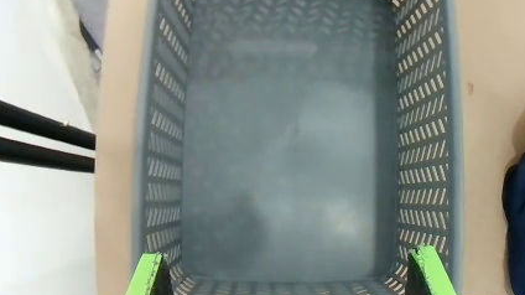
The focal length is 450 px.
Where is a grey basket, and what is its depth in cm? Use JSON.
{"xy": [300, 114], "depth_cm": 42.0}
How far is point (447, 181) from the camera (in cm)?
31.8
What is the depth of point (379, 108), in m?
0.43
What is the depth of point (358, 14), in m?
0.44
